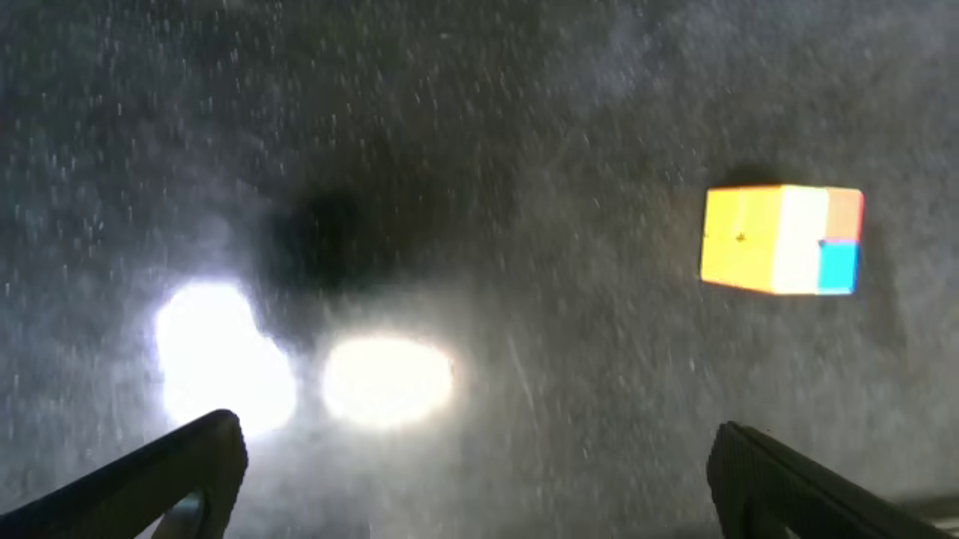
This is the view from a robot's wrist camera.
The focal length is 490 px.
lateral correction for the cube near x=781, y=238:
right
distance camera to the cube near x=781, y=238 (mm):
226
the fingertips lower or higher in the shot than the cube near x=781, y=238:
lower
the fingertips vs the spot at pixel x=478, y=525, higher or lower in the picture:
higher
